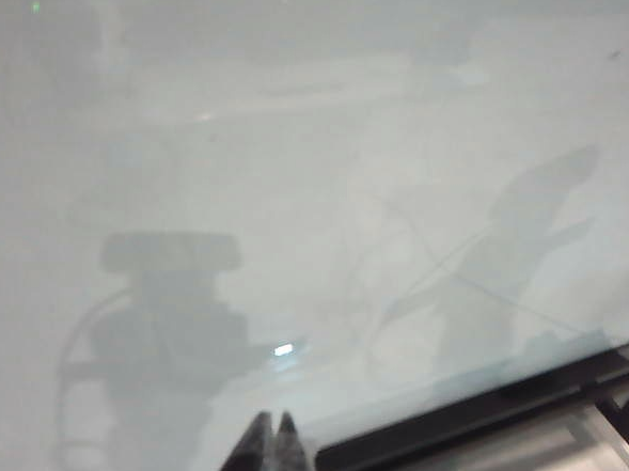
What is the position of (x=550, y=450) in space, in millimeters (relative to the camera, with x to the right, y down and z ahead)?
(566, 515, 1157)

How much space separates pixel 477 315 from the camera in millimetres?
525

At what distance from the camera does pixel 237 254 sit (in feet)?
1.132

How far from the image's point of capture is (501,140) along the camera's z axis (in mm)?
371

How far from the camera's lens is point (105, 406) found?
0.393m

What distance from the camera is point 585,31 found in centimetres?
33.5

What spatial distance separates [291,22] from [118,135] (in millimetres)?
111

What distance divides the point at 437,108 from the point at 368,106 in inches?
2.09

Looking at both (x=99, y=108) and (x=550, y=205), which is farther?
(x=550, y=205)

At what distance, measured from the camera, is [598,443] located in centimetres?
117.3

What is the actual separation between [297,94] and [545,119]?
207mm

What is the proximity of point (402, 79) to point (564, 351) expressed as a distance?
54.9 cm

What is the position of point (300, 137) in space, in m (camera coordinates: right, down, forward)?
(-0.009, -0.062, 0.304)

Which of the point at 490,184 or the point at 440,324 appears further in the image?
the point at 440,324

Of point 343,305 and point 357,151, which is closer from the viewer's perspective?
point 357,151

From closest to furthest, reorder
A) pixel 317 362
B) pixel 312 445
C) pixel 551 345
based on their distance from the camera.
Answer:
pixel 317 362
pixel 312 445
pixel 551 345

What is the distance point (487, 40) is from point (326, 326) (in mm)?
262

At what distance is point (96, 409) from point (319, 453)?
0.294 metres

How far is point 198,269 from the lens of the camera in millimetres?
340

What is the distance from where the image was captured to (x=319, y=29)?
0.876 feet

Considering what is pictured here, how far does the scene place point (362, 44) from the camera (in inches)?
11.07

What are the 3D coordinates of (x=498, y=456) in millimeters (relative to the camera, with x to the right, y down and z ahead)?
(431, 519, 1135)

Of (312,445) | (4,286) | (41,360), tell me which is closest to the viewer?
(4,286)
